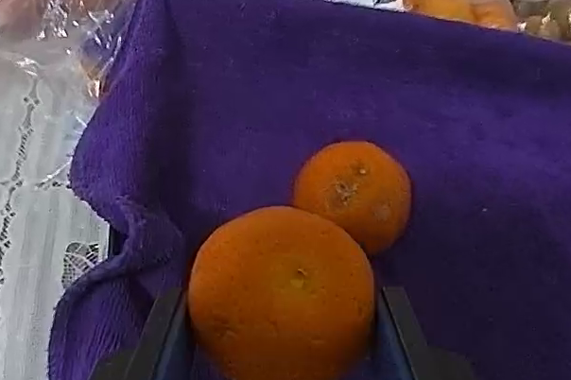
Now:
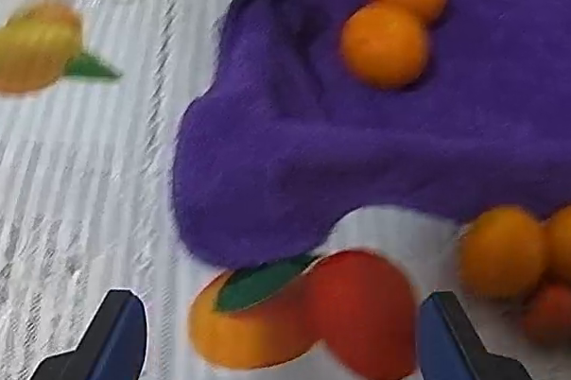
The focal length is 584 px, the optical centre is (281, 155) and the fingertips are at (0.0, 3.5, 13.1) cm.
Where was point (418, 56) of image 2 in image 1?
[351, 324]
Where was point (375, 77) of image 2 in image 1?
out of view
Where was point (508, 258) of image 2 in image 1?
out of view
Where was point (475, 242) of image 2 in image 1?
out of view
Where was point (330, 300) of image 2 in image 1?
out of view
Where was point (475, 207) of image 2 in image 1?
out of view
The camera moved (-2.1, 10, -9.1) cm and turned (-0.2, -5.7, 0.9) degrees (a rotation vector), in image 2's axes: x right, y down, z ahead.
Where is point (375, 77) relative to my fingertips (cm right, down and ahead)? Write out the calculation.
In image 1: out of view, so can't triangulate
Estimated depth: about 25.2 cm
Right of the camera = (x - centre x) * depth / focal length = (375 - 281) * 25.2 / 584 = 4.1 cm
Down from the camera = (y - centre y) * depth / focal length = (77 - 155) * 25.2 / 584 = -3.4 cm
Offset = (right, down, depth) - fingertips = (4.1, -3.4, 25.2) - (0.0, 3.5, 13.1) = (4.1, -6.9, 12.1) cm
Between the fingers? no
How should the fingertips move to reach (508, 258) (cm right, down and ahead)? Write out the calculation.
In image 1: out of view, so can't triangulate
Estimated depth: about 19.5 cm
Right of the camera: about 8.1 cm
Down from the camera: about 3.7 cm
Offset = (right, down, depth) - fingertips = (8.1, 3.7, 19.5) - (0.0, 3.5, 13.1) = (8.1, 0.2, 6.4) cm
Between the fingers? no
